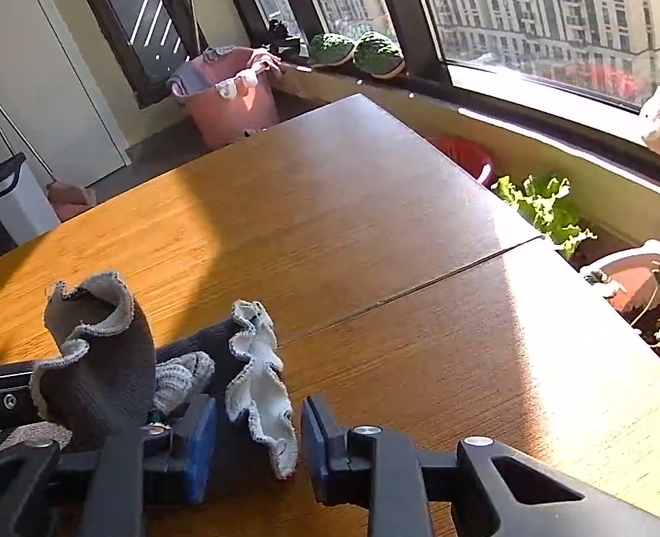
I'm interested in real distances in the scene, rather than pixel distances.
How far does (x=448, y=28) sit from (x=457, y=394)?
4.250 ft

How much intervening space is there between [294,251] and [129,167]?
7.729 ft

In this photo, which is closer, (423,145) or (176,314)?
(176,314)

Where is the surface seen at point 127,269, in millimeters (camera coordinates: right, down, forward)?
(-132, 0, 316)

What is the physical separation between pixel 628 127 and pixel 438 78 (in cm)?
61.2

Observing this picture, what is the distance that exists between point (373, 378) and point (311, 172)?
192 mm

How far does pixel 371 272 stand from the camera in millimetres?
243

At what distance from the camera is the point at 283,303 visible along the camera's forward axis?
0.800ft

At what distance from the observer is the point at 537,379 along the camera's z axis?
0.168 metres

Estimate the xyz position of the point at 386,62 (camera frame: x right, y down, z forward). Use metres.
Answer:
(0.180, -0.604, 1.418)

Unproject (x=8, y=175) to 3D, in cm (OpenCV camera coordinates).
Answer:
(-127.7, -39.6, 173.9)

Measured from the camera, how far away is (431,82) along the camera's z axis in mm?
1306

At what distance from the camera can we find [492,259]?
8.83 inches

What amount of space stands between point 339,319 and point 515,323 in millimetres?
76

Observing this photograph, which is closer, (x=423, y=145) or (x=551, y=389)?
(x=551, y=389)

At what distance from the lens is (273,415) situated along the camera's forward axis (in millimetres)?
156

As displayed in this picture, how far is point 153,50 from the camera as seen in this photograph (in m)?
2.314

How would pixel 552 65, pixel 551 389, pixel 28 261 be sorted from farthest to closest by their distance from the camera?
pixel 552 65, pixel 28 261, pixel 551 389

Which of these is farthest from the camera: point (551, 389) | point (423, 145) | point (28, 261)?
point (28, 261)

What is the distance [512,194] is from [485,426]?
901 millimetres

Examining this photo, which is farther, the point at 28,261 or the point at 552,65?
the point at 552,65

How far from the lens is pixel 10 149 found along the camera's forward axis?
1960mm

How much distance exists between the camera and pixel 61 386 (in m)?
0.136
